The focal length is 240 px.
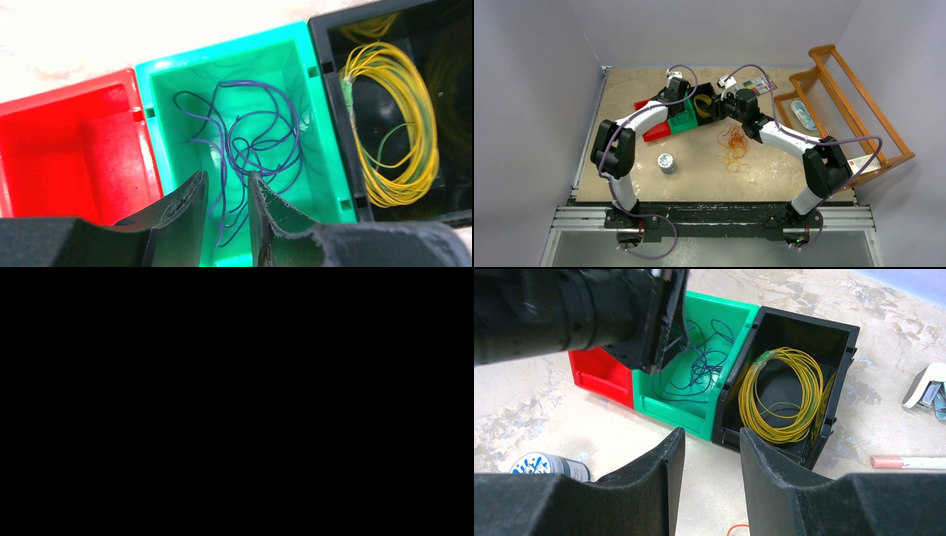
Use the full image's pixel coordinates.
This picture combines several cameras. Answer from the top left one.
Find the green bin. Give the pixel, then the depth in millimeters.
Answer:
[309, 101], 158 millimeters

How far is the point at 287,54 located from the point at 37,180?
8.81 inches

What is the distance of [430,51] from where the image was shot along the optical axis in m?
0.20

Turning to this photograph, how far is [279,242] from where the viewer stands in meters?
0.04

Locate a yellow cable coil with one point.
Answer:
(392, 125)

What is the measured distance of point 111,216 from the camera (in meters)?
0.25

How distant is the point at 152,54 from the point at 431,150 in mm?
278

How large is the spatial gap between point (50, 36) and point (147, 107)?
187 mm

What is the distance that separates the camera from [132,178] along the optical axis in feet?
0.80

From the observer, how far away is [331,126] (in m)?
0.15

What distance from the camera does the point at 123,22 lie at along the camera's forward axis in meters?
0.25

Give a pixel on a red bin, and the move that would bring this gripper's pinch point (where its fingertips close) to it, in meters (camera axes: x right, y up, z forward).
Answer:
(67, 150), offset (-0.159, 0.011, 0.080)

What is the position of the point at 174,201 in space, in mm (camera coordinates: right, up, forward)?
(-25, -25, 93)

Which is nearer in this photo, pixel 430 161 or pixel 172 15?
pixel 430 161

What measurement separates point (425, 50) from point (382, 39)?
3.9 cm

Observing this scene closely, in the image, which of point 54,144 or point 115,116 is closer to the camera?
point 54,144

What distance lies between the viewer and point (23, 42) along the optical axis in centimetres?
25.5

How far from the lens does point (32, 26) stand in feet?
0.83

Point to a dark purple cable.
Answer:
(253, 141)

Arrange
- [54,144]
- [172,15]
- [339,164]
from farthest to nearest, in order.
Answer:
[172,15] → [54,144] → [339,164]

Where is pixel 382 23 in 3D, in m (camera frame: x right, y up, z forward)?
(0.101, 0.079, 0.167)
